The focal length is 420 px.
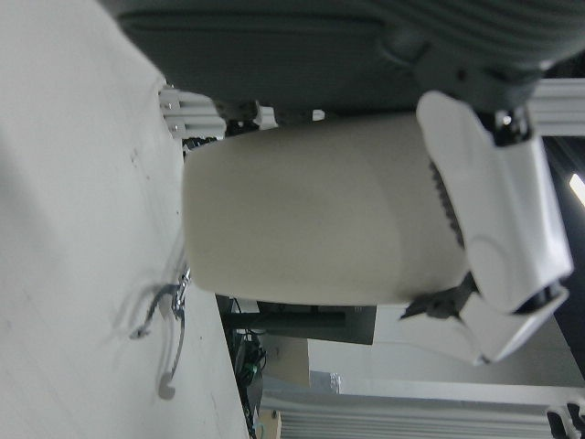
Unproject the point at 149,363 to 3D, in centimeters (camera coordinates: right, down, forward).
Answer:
(-16.5, 16.7, 48.2)

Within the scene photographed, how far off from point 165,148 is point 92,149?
15.6 cm

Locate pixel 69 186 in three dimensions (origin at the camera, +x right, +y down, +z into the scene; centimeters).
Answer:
(-18.0, -2.5, 34.0)

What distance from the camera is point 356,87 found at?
0.101 m

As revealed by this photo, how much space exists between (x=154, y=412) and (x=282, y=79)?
50.1cm

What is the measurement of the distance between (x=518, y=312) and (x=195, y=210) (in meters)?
0.092

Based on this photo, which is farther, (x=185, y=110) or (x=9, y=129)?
(x=185, y=110)

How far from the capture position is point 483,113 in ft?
0.254

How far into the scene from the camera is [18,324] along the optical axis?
28.7 cm

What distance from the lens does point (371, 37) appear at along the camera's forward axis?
0.083 m

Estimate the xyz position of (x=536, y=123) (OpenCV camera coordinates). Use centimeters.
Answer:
(27.3, -10.7, 47.5)

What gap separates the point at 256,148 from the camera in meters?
0.132

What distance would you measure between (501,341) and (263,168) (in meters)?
0.077

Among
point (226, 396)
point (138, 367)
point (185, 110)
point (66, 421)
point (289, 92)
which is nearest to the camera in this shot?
point (289, 92)

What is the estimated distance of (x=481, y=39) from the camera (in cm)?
6.4

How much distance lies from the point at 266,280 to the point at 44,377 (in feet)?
0.900

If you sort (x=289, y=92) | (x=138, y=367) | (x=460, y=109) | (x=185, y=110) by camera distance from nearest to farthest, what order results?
(x=460, y=109), (x=289, y=92), (x=138, y=367), (x=185, y=110)

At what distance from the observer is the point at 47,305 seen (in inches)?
12.40

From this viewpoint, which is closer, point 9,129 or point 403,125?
point 403,125

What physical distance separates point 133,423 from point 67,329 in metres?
0.170

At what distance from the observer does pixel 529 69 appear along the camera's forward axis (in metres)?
0.068

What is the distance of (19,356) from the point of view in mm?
287

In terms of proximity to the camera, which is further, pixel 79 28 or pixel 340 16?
pixel 79 28
